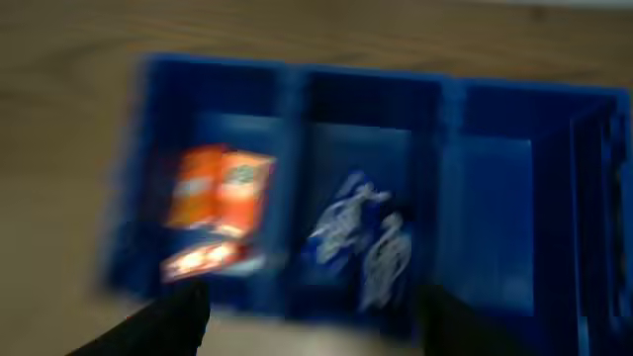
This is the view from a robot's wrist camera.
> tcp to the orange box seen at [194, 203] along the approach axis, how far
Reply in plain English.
Projected onto the approach axis, the distance from the fingertips to the orange box seen at [194, 203] comes to 12.8 centimetres.
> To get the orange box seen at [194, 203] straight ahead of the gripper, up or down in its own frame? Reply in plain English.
In the gripper's frame, pointing straight at the orange box seen at [194, 203] requires the gripper to move down.
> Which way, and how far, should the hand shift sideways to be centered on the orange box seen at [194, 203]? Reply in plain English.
Centering the tool tip on the orange box seen at [194, 203] calls for a sideways translation of 9.2 centimetres to the left.
